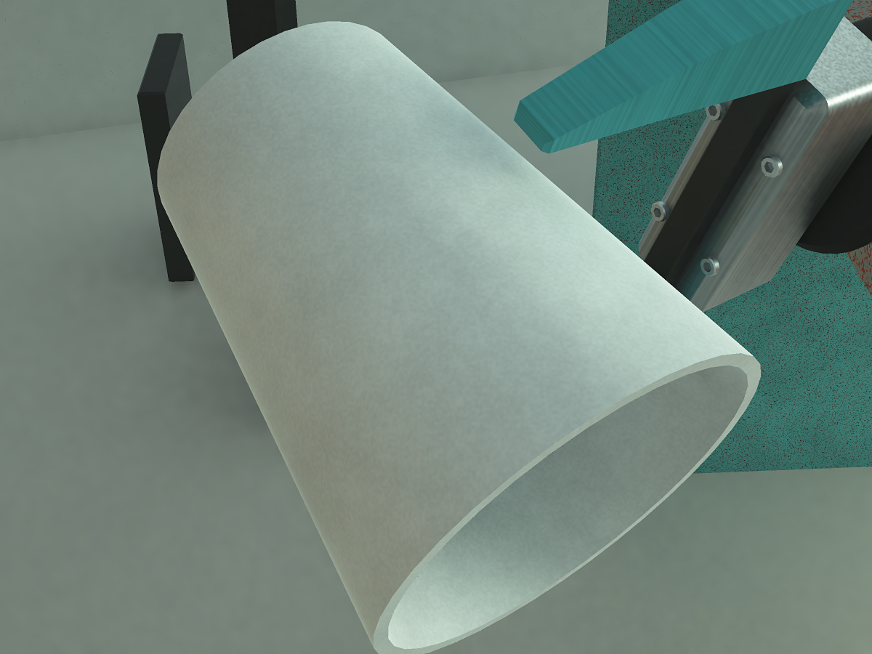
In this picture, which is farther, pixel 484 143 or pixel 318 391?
pixel 484 143

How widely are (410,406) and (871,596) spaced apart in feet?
5.104

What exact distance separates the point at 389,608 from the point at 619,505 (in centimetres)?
7.6

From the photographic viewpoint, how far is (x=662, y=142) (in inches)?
57.44

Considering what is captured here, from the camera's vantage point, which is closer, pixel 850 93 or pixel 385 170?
pixel 385 170

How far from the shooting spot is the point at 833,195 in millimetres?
300

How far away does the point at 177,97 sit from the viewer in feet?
6.856

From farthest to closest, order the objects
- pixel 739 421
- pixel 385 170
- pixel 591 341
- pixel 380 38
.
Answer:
pixel 739 421 > pixel 380 38 > pixel 385 170 > pixel 591 341

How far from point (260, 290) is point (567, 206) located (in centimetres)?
5.7

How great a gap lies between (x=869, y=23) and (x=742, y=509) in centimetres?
149.9

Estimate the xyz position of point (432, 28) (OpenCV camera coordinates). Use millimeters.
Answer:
(-9, -667, 2746)

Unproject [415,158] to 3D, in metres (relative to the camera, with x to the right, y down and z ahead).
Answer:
(-0.004, -0.030, 0.218)

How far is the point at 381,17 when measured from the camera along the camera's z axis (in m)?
2.697

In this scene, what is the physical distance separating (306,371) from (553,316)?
4.4cm

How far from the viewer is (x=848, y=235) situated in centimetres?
30.0

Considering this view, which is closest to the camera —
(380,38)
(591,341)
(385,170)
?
(591,341)

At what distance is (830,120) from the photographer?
10.23 inches

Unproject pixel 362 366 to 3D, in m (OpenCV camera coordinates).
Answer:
(-0.012, 0.007, 0.202)

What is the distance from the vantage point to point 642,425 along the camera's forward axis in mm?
256

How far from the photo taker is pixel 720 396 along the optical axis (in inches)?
9.35

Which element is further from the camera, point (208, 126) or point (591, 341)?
point (208, 126)

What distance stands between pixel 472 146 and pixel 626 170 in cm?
128.3

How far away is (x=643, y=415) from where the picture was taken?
0.837ft
